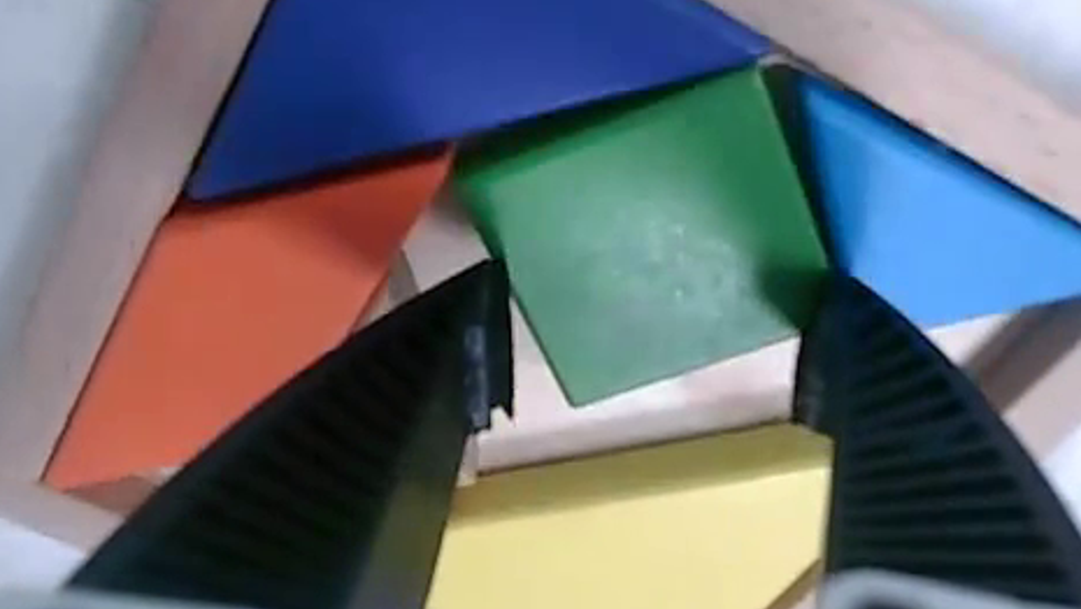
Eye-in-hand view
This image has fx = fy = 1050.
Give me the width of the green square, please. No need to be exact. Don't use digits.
four centimetres
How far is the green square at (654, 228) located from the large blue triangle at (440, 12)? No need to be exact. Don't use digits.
four centimetres
